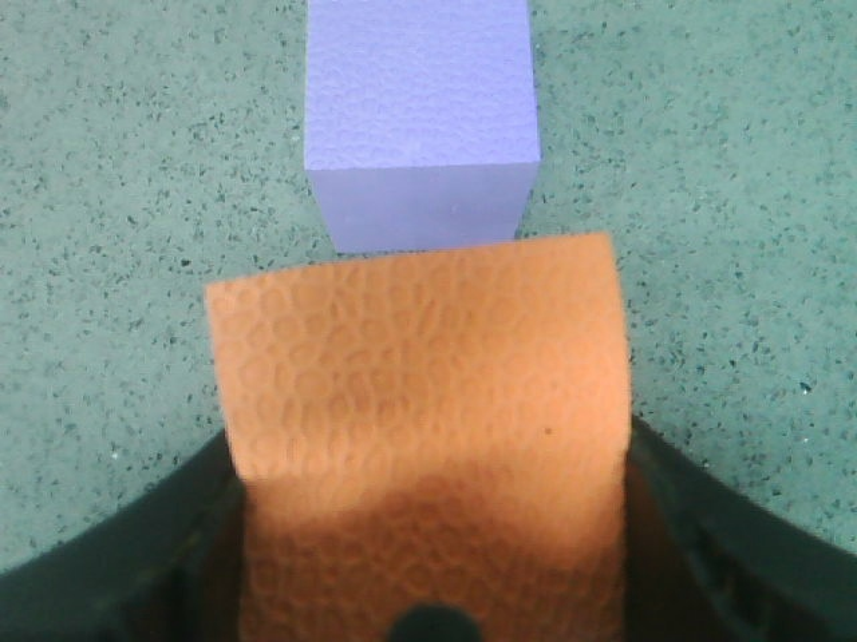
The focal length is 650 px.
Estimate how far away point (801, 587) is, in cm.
6.4
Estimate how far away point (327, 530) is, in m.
0.09
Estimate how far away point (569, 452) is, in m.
0.09
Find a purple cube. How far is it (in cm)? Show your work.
Pixel: (421, 146)
Opposite edges: (305, 126), (536, 126)
Apparent size = 536 - 305 = 231 px
Actual size ≈ 5.9 cm
Depth = focal length × actual size / apparent size = 650 × 5.9 / 231 = 16.6 cm
